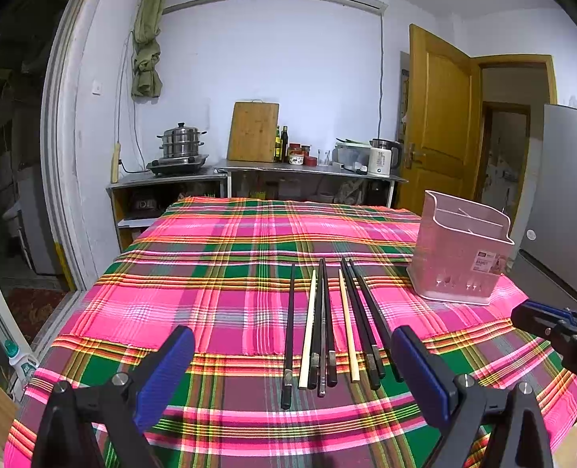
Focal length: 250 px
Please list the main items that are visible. Sticks, plaid cloth, pink basket, pot, wooden board, bottles, kettle, door, grippers
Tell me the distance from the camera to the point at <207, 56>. Depth: 1.345 m.
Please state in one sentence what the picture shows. The picture shows black and light-coloured sticks laid on a table with a plaid cloth, with a pink basket to the right and robotic grippers at the edges.
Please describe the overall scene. A table covered with a colourful plaid cloth stands in a white-walled room, with a group of slender sticks and a pink plastic basket on it. Behind it, a counter holds a metal pot, a wooden board, bottles and a kettle, beside an open wooden door. Black and blue gripper parts extend in from both sides.
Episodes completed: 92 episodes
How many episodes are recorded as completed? A total of 92 episodes have been completed.
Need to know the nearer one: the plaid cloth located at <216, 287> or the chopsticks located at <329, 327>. The chopsticks are nearer.
